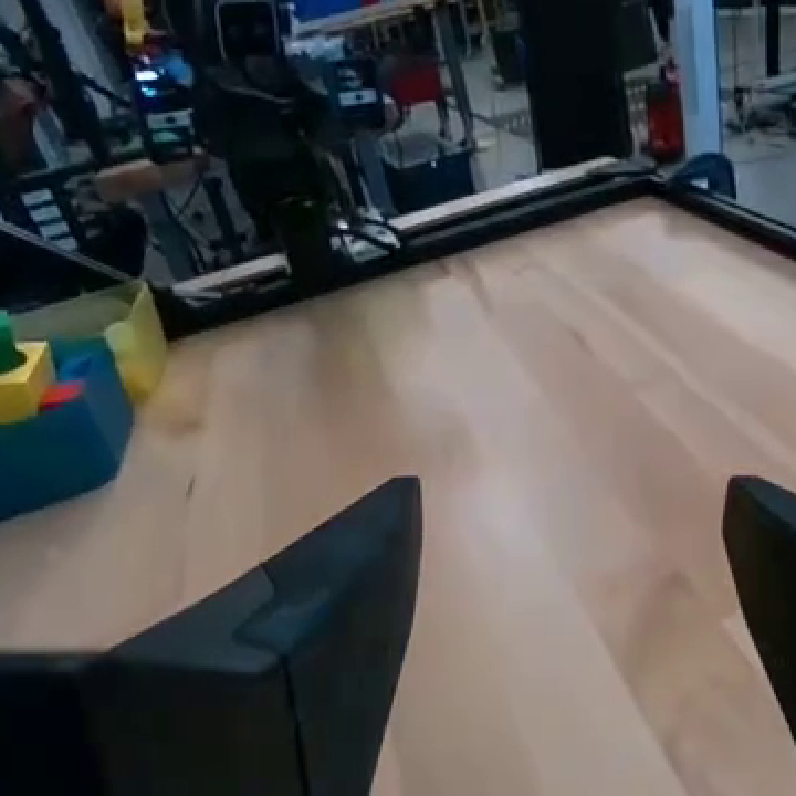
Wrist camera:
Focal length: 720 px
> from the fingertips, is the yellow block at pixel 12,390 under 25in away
Yep.
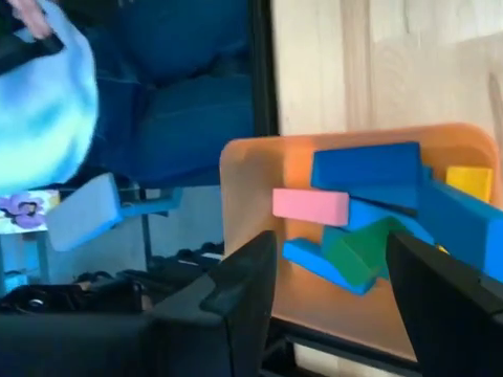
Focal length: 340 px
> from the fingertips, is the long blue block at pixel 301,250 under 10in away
Yep.
